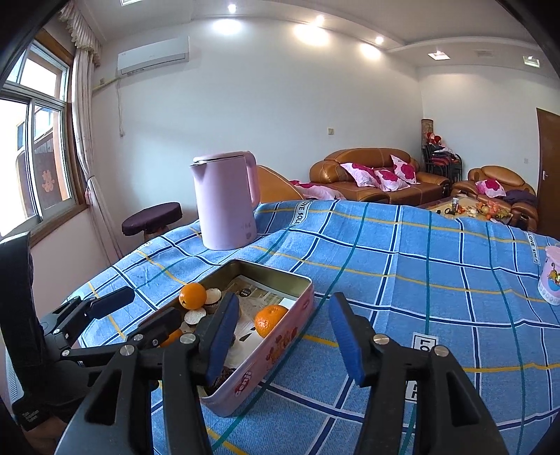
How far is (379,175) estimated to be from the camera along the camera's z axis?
7.486 feet

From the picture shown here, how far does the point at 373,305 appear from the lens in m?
0.270

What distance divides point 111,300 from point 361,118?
3.350 m

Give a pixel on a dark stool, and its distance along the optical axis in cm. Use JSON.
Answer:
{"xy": [152, 219], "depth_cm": 156.2}

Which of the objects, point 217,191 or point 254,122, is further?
point 254,122

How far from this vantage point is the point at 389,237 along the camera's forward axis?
405mm

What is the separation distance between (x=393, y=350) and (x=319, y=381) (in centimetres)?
15.3

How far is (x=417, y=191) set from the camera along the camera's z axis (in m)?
2.211

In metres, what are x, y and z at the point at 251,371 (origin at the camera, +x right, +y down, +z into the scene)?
(-0.029, 0.124, 0.176)

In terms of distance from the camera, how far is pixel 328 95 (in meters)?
2.321

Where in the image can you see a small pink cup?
(551, 277)

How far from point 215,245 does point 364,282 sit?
332 millimetres

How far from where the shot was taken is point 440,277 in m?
0.292

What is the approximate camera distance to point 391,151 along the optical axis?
2.763 metres

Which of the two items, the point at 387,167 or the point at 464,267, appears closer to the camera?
the point at 464,267

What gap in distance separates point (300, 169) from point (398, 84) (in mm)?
2659

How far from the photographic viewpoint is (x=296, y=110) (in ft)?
7.380

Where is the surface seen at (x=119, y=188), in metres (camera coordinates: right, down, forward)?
(-1.715, -0.551, 1.727)
